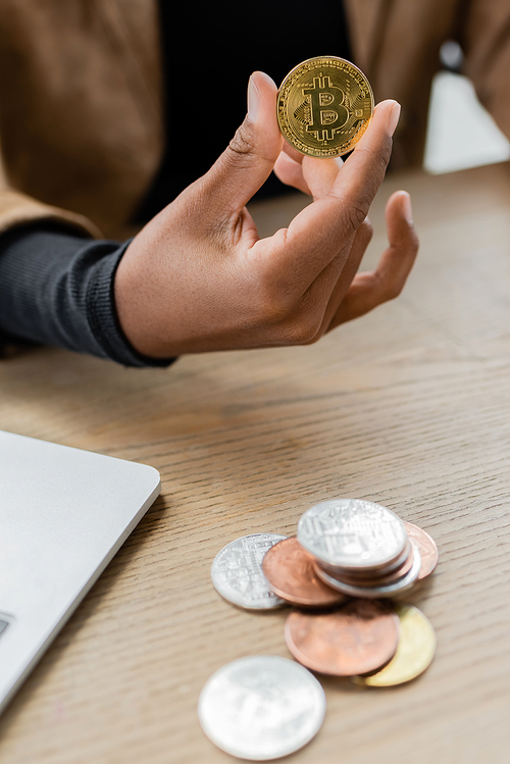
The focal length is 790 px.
Operator: Measure the copper coin located at <344, 638> for me, longest side. Tell me briefly.
Robot: It's 0.037 metres long.
Operator: Is the silver coin located at <261, 707> small enough across to fit a 0.07 metres opening? Answer yes or no.
Robot: Yes.
Operator: Hey, how wide's the gold bitcoin coin located at <324, 106>? Tell me briefly.
Robot: 0.041 metres
Operator: How far would I have to move to get from the gold bitcoin coin located at <324, 106> to the copper coin located at <344, 638> in a straight line? Tell me briefly.
Robot: They're about 0.202 metres apart.
